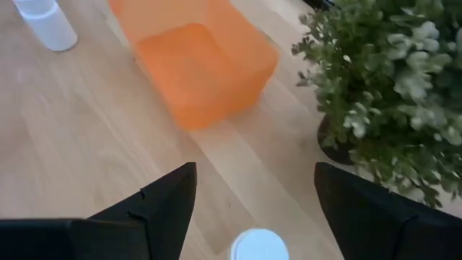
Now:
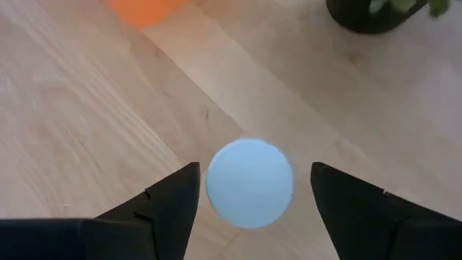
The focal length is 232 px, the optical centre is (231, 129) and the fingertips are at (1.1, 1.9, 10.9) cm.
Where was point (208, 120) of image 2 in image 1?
[230, 209]
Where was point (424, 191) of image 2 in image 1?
out of view
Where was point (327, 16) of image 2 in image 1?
[318, 147]
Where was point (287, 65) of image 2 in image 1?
[288, 176]
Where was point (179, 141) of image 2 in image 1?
[206, 224]
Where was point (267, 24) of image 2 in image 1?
[277, 144]
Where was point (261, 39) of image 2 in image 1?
[272, 154]
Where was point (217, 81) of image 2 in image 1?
[239, 179]
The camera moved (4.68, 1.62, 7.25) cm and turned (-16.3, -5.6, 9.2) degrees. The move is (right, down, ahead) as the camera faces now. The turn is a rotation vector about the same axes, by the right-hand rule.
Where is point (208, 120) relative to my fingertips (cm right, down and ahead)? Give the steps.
In image 1: (230, 209)
Lens distortion: small
With the camera's turn undone = (230, 209) rotated by (16.3, 5.6, -9.2) degrees = (259, 138)
Parallax in x = 259 − 208 = 51 px
Pixels from centre = 259 − 231 = 28 px
Depth = (focal length × move right − pixels from centre × move ahead) ÷ parallax = (232 × 4.68 − 28 × 7.25) ÷ 51 = (1085.76 − 203) ÷ 51 = 882.76 ÷ 51 = 17.3 cm
Right of the camera = (x − centre x) × depth ÷ focal length = (208 − 231) × 17.3 ÷ 232 = -1.7 cm
Down from the camera = (y − centre y) × depth ÷ focal length = (120 − 129) × 17.3 ÷ 232 = -0.7 cm
From the fingertips = (right, down, depth) − fingertips = (-1.7, -0.7, 17.3) − (1.1, 1.9, 10.9) = (-2.8, -2.6, 6.4) cm
Between the fingers? no
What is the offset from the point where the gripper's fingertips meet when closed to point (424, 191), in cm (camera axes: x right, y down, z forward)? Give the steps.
In image 1: out of view, so can't triangulate
Estimated depth ≈ 15.0 cm
Right of the camera ≈ 12.7 cm
Down from the camera ≈ 4.0 cm
From the fingertips = (right, down, depth) − fingertips = (12.7, 4.0, 15.0) − (1.1, 1.9, 10.9) = (11.6, 2.1, 4.1) cm
Between the fingers? no
